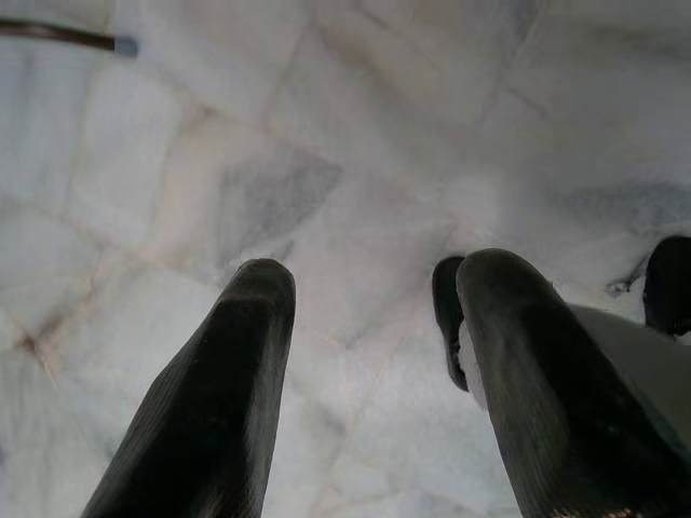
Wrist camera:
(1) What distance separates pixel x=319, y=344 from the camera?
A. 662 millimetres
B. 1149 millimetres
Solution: A. 662 millimetres
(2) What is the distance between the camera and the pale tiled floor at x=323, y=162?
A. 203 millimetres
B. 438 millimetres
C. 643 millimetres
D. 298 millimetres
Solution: C. 643 millimetres
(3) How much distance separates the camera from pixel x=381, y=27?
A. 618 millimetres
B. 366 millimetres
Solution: A. 618 millimetres
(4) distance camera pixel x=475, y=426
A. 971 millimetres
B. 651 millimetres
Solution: B. 651 millimetres
